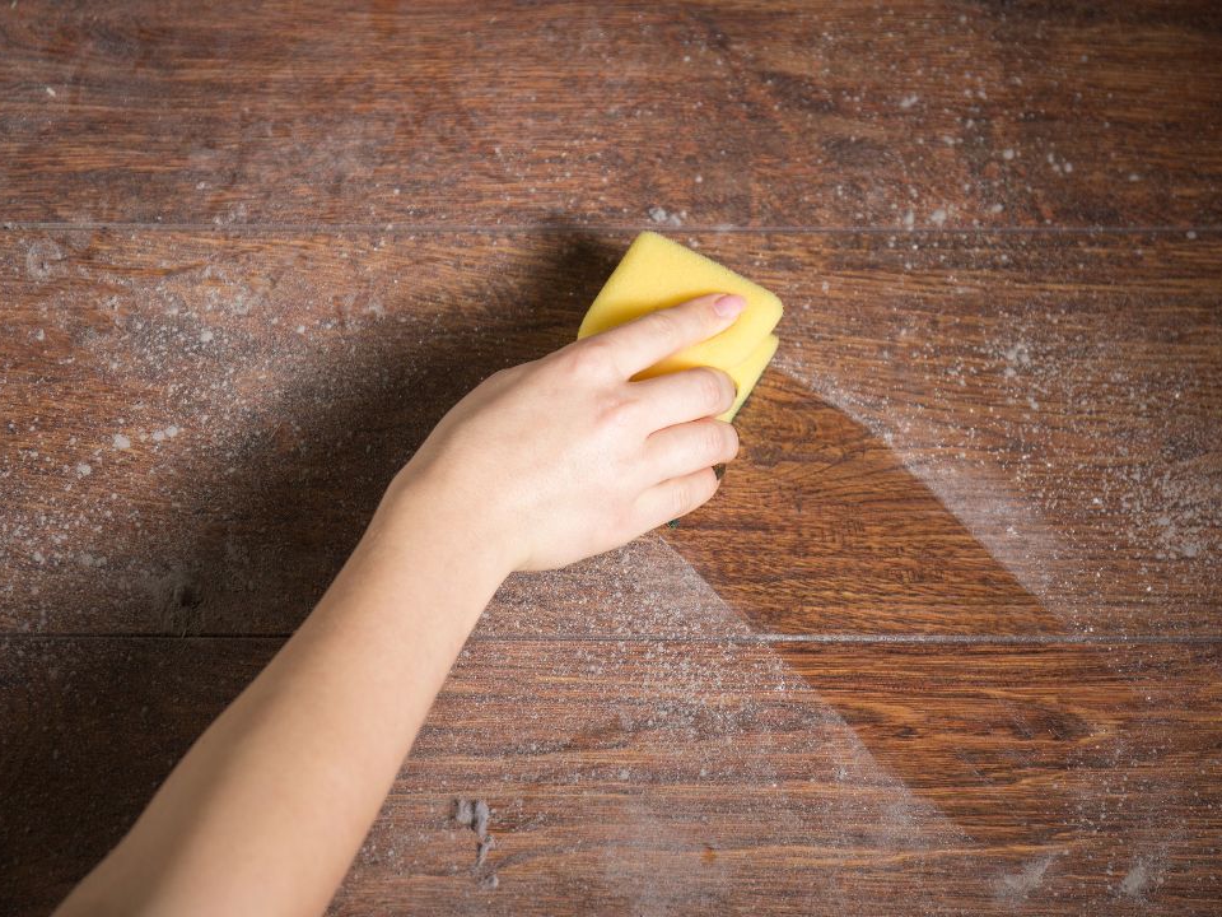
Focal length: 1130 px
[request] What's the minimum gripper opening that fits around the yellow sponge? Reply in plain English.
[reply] The yellow sponge: about 7.0 cm.
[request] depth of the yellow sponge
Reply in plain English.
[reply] Somewhere near 43.4 cm.
